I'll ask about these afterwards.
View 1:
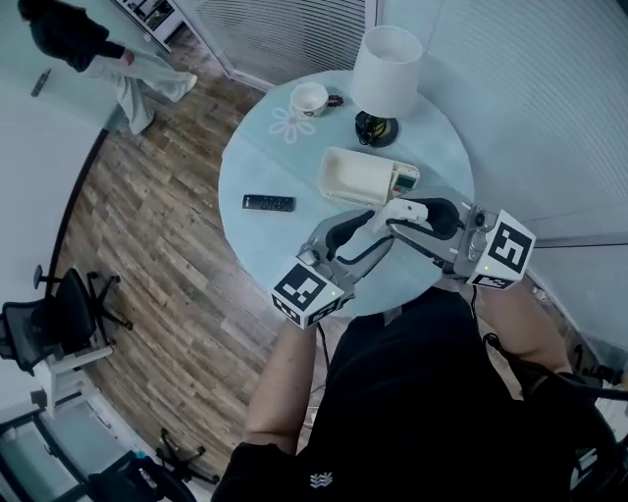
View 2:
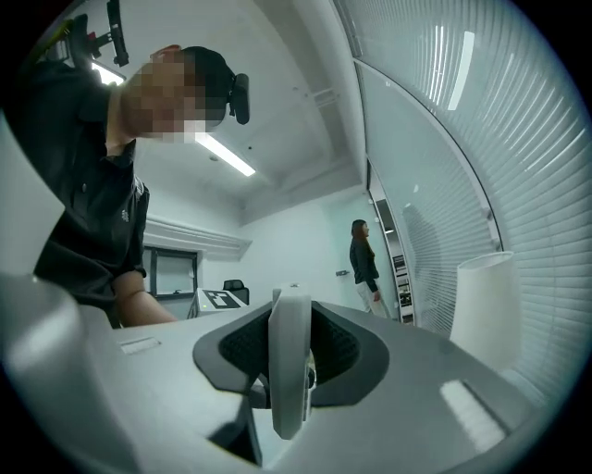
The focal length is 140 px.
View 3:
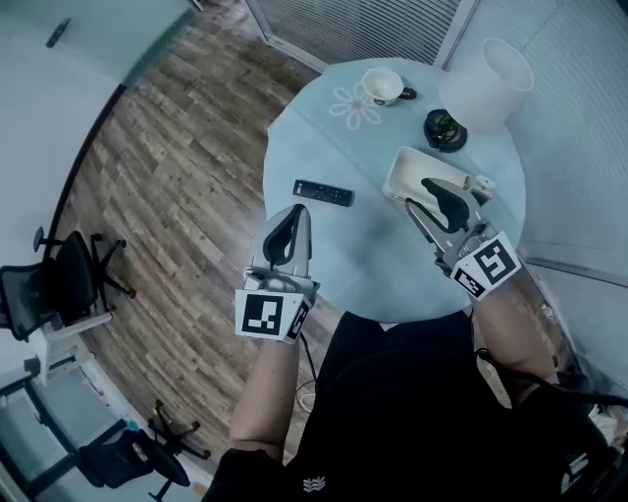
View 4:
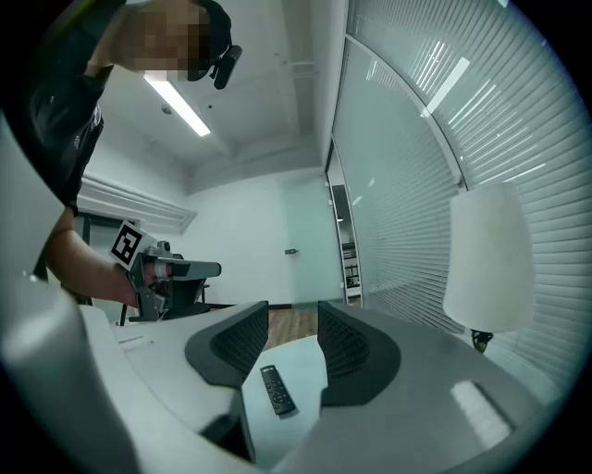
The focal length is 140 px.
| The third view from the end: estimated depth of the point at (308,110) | 1.76 metres |
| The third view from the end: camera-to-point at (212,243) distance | 2.76 metres |
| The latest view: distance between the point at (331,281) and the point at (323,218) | 1.07 metres |
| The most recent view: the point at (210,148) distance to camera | 2.47 metres |
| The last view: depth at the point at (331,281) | 2.22 metres |
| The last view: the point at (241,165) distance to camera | 2.65 metres |
